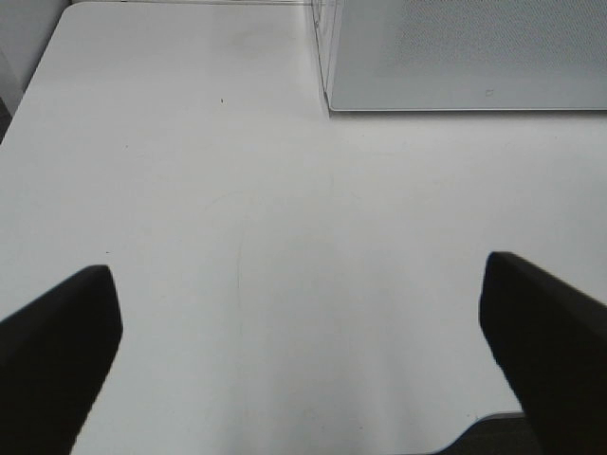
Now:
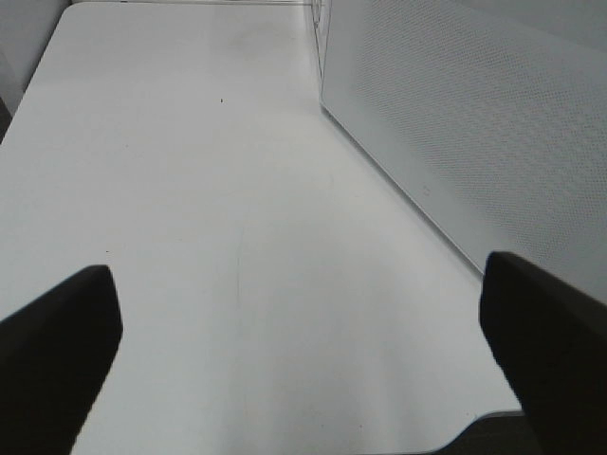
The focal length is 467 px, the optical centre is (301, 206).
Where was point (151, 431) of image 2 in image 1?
[151, 432]
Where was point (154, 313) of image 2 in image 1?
[153, 313]
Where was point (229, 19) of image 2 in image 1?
[230, 19]
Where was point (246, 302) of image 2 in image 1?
[246, 303]
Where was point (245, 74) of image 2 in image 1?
[245, 74]
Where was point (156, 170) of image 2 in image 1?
[156, 170]
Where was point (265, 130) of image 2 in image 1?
[265, 130]
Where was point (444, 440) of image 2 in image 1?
[445, 441]
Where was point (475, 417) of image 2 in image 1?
[476, 419]
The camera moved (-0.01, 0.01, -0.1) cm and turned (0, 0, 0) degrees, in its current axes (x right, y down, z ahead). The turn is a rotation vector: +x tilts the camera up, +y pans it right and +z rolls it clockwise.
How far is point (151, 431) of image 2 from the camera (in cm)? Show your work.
In image 1: (151, 432)
Lens distortion: small
Corrected for the turn = (151, 432) rotated by (0, 0, 0) degrees = (151, 432)
Disparity in y = 432 - 431 = 1 px, too small to triangulate
Depth ~ 32.0 cm
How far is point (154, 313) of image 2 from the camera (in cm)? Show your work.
In image 1: (153, 313)
Lens distortion: small
Corrected for the turn = (153, 313) rotated by (0, 0, 0) degrees = (153, 313)
Disparity in x = 153 - 154 = -1 px, too small to triangulate
Depth ~ 37.5 cm
